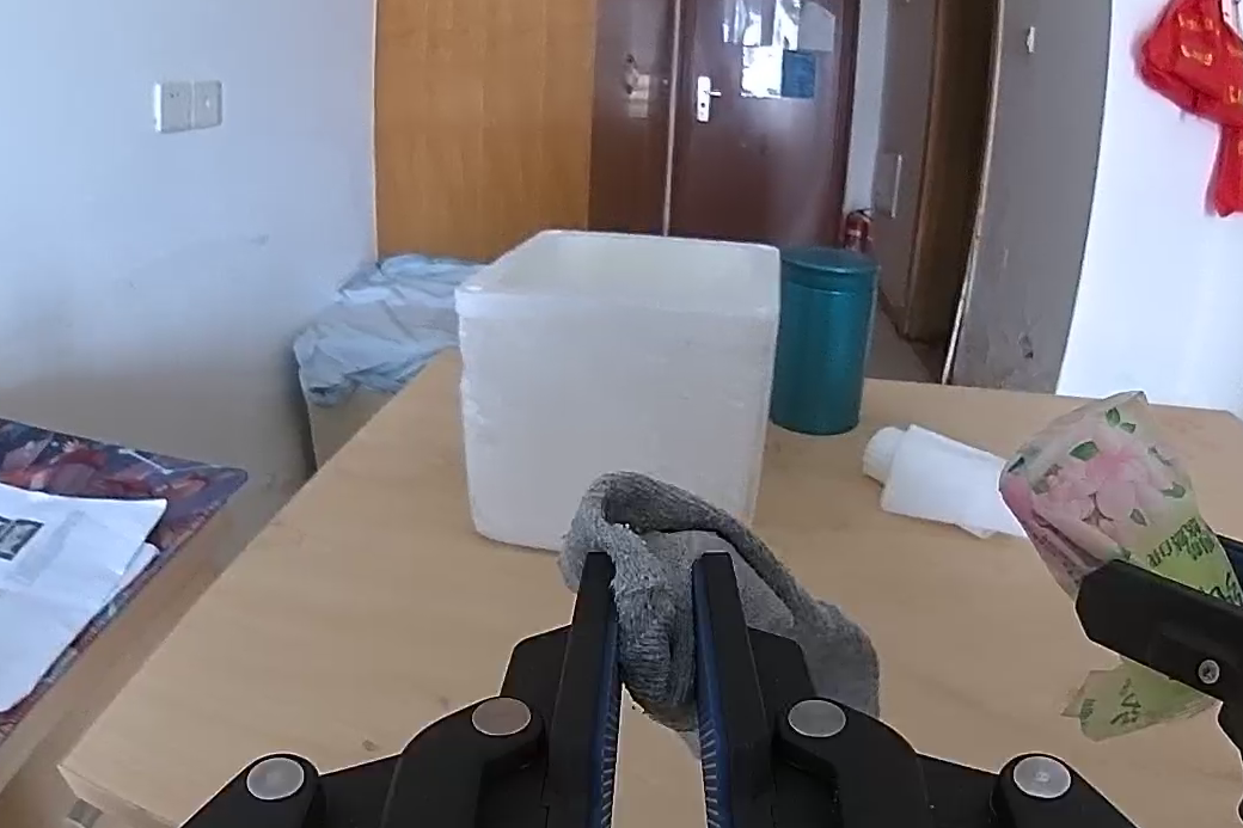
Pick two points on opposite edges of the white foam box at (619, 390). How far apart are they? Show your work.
True size ≈ 17.1 cm
Endpoints: (461, 390), (770, 390)
Size in the image = 770 - 461 = 309 px
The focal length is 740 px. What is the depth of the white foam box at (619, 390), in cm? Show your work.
Distance from the camera = focal length * true size / size in the image = 740 * 17.1 / 309 = 41.0 cm
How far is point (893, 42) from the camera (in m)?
3.550
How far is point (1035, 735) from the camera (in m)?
0.299
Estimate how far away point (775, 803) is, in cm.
6.6
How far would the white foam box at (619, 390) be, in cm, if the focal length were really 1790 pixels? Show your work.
Distance from the camera = focal length * true size / size in the image = 1790 * 17.1 / 309 = 99.1 cm
